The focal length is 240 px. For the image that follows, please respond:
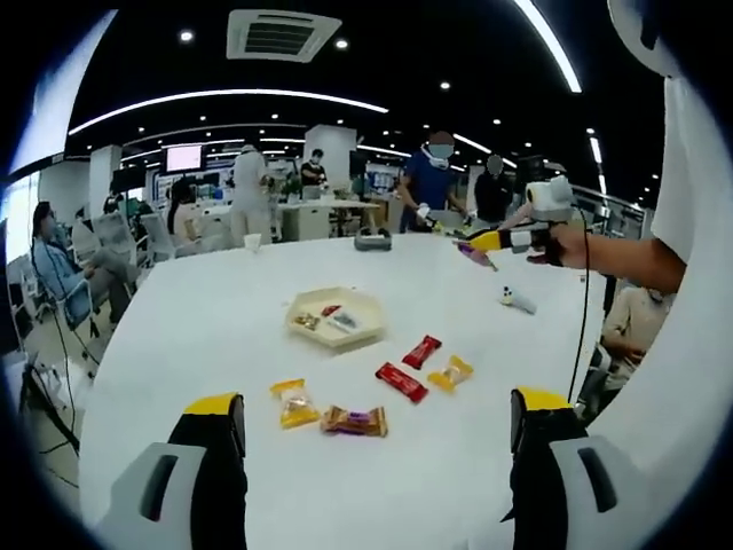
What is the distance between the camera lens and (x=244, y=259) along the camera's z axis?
84.2cm

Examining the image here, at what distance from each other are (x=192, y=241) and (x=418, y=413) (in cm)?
239.6

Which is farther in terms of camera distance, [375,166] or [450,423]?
[375,166]

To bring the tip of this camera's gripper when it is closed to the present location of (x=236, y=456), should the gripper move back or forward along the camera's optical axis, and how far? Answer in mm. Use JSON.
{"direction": "back", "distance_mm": 65}

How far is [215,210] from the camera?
2366 millimetres

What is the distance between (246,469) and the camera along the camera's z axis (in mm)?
189

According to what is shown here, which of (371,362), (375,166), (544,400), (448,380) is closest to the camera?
(544,400)

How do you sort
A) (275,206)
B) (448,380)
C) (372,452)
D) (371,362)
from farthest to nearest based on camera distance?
(275,206), (371,362), (448,380), (372,452)

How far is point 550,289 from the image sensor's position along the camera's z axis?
2.599 ft

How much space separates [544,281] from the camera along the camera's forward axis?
0.881 meters

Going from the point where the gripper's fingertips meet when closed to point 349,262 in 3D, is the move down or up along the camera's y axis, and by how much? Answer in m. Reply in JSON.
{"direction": "up", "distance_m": 0.117}

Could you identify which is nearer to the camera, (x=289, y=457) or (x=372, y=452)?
(x=289, y=457)

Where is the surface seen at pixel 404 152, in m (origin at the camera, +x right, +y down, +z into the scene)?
(0.829, -3.319, 5.621)

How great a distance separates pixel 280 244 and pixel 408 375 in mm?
905

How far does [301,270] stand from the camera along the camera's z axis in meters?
0.773

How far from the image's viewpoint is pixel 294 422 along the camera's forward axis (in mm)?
264

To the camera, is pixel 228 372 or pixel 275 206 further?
pixel 275 206

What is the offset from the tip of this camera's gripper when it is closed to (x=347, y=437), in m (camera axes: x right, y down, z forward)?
(-0.029, 0.145, 0.135)

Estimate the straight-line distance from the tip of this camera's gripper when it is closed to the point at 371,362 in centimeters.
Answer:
29.1

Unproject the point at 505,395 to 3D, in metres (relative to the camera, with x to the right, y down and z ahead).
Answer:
(0.219, 0.188, 0.325)

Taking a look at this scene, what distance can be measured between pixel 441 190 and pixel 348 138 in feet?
15.841

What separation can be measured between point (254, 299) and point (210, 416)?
55.0 centimetres

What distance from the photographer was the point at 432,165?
1.602m

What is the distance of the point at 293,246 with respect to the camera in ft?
3.378

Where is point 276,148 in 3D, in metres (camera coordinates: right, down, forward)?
(-2.647, -3.659, 5.585)

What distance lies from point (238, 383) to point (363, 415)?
20.3 cm

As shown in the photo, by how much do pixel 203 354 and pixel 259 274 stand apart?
402mm
